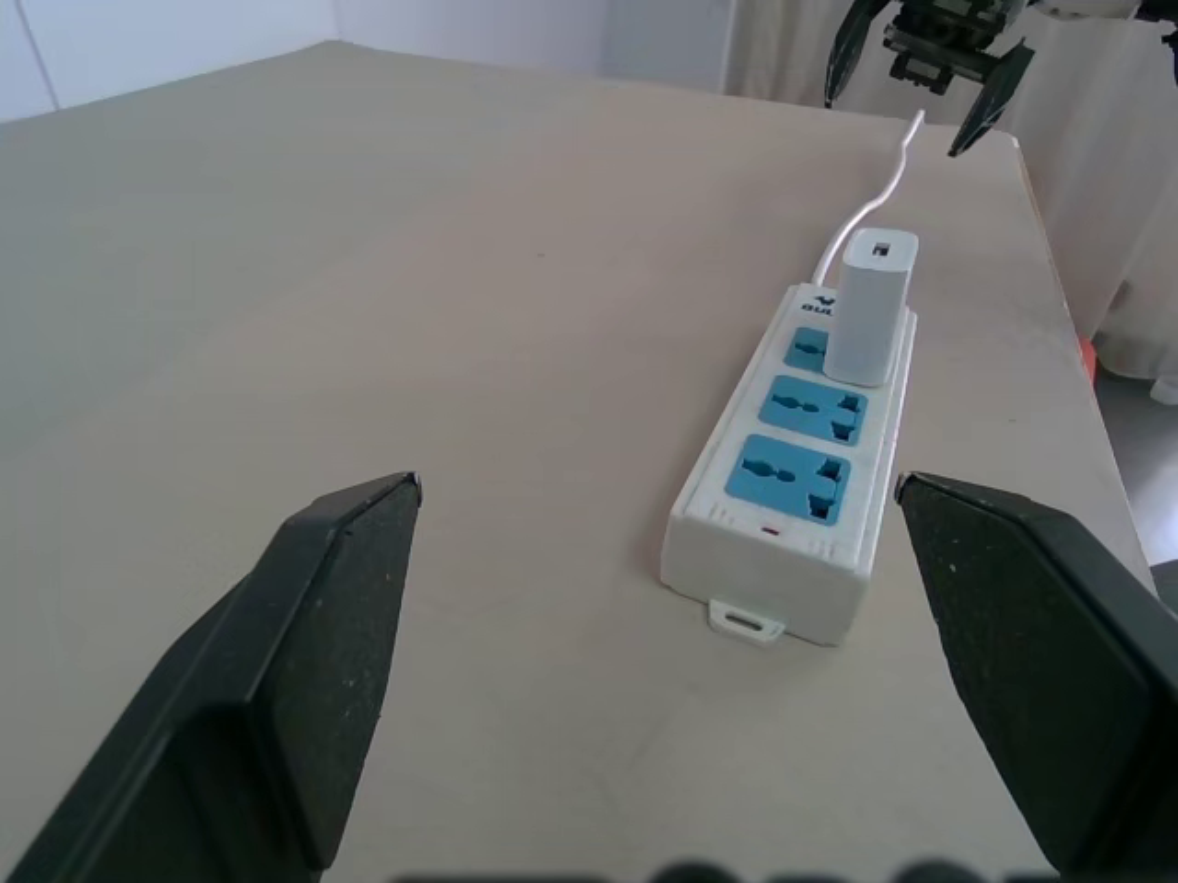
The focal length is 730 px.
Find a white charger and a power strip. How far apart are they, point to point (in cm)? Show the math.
White charger: at (873, 311), depth ≈ 24.4 cm
Power strip: at (794, 460), depth ≈ 22.4 cm
Difference across the image ≈ 5.9 cm
Depth difference = 24.4 - 22.4 = 2.0 cm
Distance = √(difference across the image² + depth difference²) = √(5.9² + 2.0²) = 6.2 cm
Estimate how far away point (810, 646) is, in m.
0.217
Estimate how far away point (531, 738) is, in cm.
18.9
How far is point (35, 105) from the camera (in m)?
0.626
